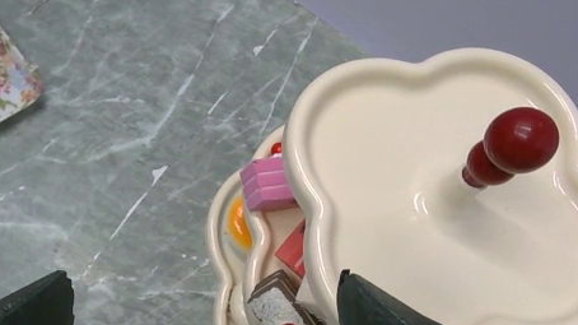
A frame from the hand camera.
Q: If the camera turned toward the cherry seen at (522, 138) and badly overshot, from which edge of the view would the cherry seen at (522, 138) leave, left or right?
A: left
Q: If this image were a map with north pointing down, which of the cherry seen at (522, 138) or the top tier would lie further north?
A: the top tier
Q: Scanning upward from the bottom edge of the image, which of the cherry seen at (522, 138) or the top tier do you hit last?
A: the cherry
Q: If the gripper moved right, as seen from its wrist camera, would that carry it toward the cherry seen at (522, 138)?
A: yes
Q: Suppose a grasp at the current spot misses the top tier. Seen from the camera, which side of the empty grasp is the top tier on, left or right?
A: right
